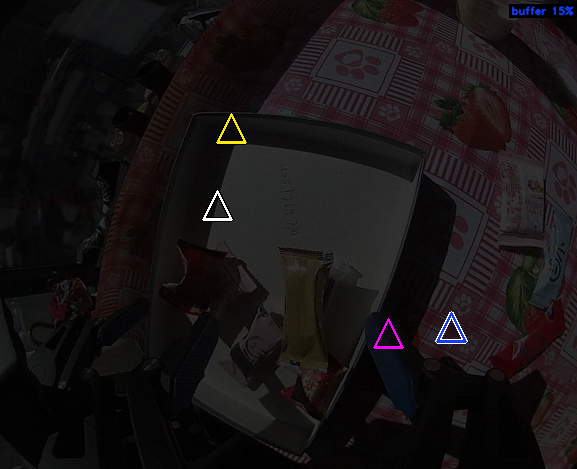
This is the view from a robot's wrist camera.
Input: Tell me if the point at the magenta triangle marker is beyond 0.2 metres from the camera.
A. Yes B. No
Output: B
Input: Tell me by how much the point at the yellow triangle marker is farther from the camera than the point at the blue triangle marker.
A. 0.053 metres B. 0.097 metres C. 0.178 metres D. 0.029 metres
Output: A
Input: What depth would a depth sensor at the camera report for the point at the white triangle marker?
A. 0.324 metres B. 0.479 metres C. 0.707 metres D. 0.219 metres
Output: D
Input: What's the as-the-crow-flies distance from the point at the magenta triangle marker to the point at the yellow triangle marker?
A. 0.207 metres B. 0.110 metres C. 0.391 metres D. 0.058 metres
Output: A
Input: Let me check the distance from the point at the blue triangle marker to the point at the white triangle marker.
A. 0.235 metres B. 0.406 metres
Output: A
